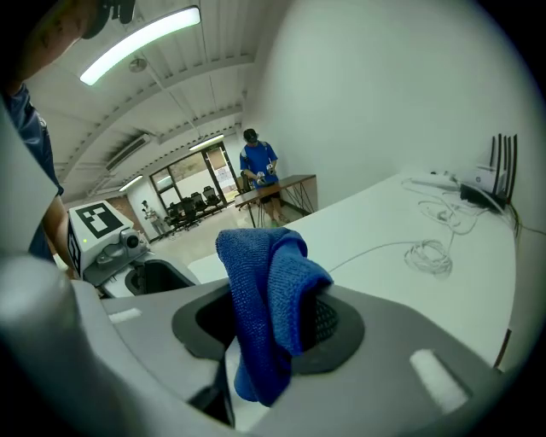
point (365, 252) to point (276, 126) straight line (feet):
6
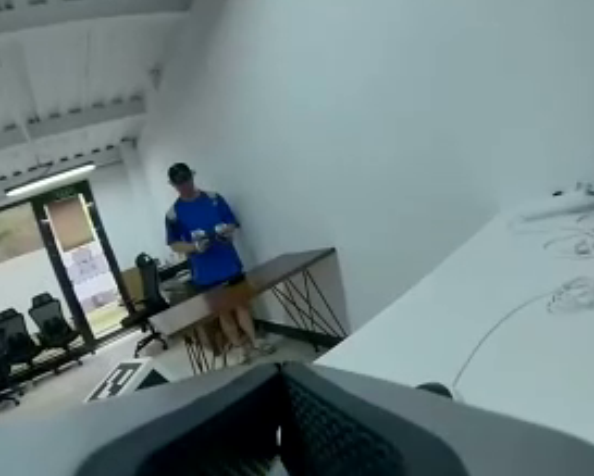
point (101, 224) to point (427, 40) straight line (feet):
14
